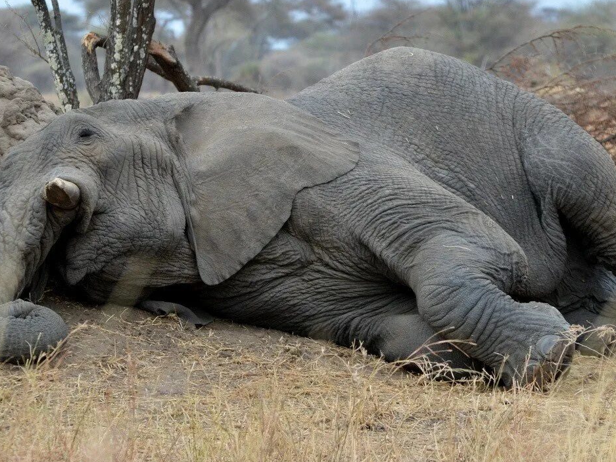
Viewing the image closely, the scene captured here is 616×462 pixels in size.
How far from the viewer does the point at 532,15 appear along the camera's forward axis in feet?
230

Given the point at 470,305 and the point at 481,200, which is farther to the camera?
the point at 481,200

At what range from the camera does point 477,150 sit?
454 inches

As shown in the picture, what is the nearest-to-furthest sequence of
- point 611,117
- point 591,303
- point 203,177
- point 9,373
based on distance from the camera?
1. point 9,373
2. point 203,177
3. point 591,303
4. point 611,117

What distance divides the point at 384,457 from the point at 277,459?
1.45 feet

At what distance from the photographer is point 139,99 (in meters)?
11.3

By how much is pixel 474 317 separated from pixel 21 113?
158 inches

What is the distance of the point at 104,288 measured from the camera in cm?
1031

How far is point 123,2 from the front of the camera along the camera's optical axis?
13823mm

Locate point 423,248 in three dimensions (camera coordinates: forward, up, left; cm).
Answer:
(997, -8, -49)

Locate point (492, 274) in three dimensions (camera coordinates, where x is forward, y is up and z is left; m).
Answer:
(10.01, -0.19, -0.79)

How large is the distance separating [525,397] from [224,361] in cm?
170

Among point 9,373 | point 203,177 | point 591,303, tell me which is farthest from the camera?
point 591,303

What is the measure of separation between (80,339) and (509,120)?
314cm

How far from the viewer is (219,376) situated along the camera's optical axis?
30.5 feet

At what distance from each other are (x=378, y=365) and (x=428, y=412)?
59 centimetres

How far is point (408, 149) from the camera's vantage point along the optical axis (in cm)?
1125

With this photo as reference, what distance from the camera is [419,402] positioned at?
8.77 metres

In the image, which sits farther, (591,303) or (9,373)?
(591,303)

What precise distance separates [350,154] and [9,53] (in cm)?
4781

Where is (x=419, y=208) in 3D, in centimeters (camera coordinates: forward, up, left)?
(1020, 10, -48)

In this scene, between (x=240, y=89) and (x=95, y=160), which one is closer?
(x=95, y=160)

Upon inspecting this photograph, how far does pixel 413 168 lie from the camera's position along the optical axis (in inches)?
428
